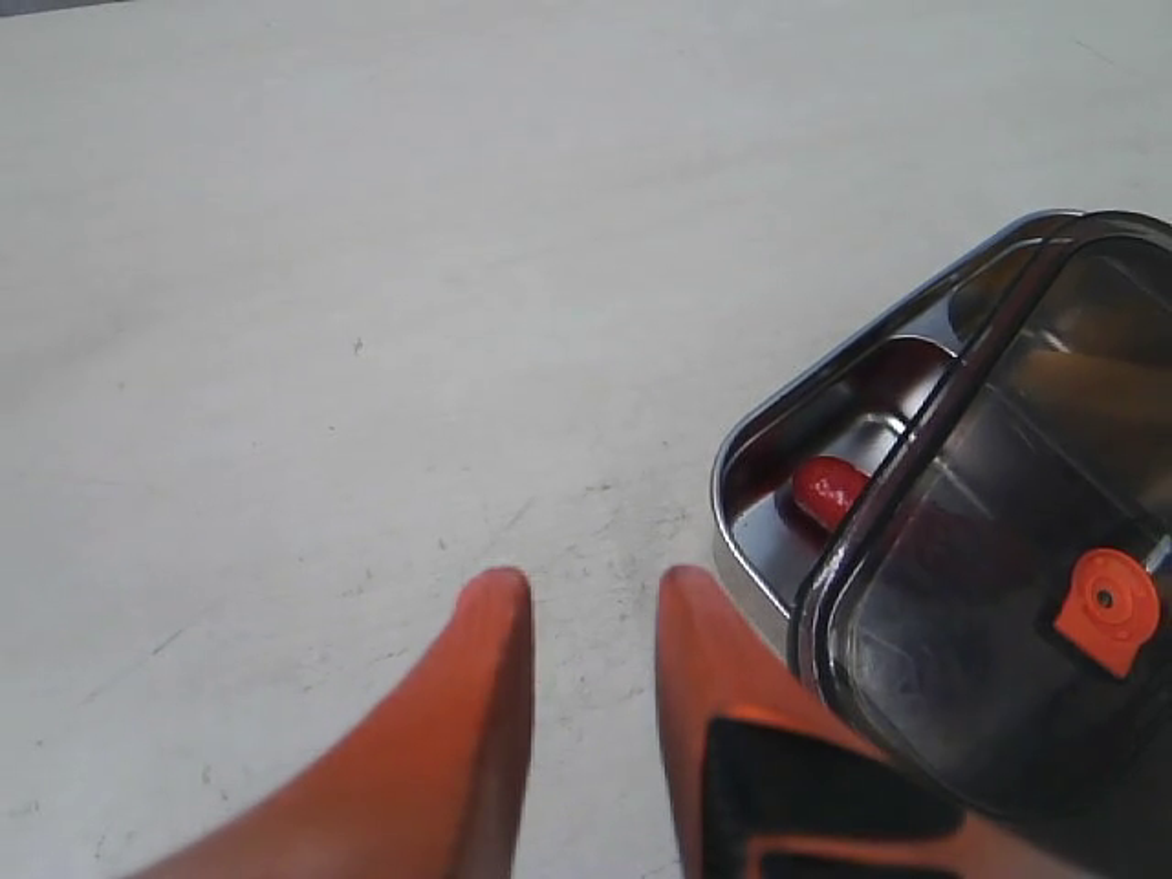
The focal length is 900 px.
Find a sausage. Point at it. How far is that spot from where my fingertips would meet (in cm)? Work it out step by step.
Where the fingertips would meet: pixel (595, 638), depth ~ 12.0 cm
Sausage: pixel (828, 489), depth ~ 34.7 cm
Ahead = object depth - fingertip depth = 34.7 - 12.0 = 22.7 cm
Right of the fingertips ~ 9.2 cm
Down from the fingertips ~ 0.3 cm
Straight-line distance = sqrt(ahead**2 + right**2 + down**2) = sqrt(22.7**2 + 9.2**2 + 0.3**2) = 24.5 cm
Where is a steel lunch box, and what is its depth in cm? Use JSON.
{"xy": [918, 303], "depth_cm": 35.0}
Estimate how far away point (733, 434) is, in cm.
31.1
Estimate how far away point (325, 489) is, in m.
0.357
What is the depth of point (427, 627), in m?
0.335
